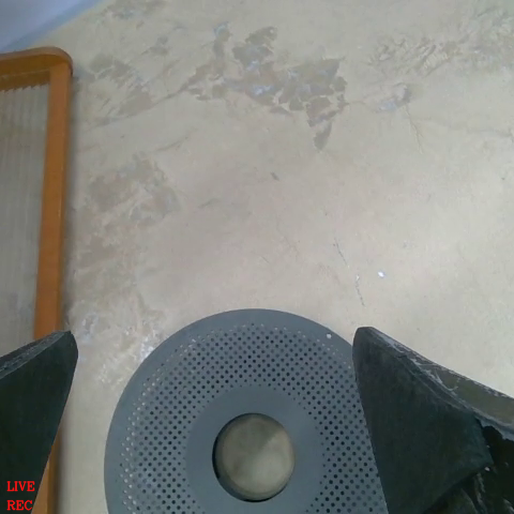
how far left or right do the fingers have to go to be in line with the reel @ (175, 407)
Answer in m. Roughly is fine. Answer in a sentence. The side offset from the fingertips to the reel @ (175, 407) works out to 0.03m to the left.
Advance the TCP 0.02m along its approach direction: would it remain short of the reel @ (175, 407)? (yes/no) Yes.
